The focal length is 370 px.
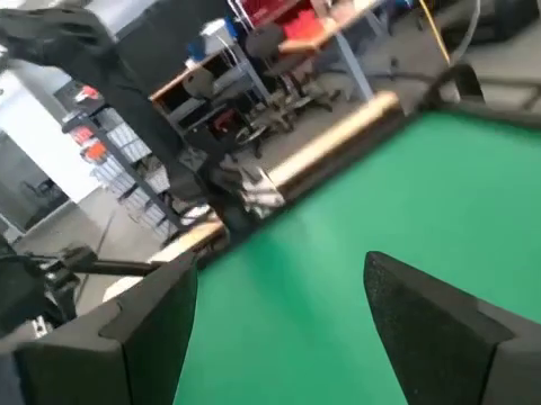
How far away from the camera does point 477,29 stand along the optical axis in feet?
8.295

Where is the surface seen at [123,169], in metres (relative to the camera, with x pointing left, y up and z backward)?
(1.006, 0.227, -2.421)

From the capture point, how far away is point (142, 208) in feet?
8.531

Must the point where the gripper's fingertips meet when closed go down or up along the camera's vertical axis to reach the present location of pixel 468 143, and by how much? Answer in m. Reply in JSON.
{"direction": "up", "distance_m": 0.095}

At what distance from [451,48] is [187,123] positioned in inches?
93.07

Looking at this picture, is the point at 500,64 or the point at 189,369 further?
the point at 500,64

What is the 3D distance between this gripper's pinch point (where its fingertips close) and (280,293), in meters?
0.362

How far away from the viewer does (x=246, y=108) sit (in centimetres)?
369.2

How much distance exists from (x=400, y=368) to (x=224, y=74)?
376.4 cm

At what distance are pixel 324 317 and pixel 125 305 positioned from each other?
348 millimetres

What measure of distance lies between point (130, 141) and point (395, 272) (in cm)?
259.6

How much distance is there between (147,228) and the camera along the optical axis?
2.762 meters

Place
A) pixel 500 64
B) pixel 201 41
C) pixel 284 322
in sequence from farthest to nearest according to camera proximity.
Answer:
1. pixel 201 41
2. pixel 500 64
3. pixel 284 322

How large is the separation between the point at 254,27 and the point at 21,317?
3641 millimetres

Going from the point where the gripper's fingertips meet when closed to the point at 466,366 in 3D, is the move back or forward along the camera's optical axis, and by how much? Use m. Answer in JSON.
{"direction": "back", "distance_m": 0.043}

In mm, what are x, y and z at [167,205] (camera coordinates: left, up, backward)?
(760, -21, -2629)

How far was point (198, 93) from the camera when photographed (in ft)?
11.208

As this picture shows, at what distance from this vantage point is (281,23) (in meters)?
3.252

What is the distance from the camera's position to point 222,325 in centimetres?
46.7

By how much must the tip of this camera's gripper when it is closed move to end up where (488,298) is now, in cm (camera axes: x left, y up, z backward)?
(-17.7, -6.1, -20.3)

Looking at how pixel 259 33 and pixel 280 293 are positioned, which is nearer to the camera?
pixel 280 293

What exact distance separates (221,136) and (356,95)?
4.566 feet

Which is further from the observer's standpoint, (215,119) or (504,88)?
(215,119)

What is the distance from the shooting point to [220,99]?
3.591m

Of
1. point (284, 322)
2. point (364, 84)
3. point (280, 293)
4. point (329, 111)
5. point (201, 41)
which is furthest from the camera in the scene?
point (201, 41)

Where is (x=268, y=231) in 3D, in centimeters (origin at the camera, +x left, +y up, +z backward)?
(0.4, -4.6, -59.2)

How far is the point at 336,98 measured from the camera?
130.40 inches
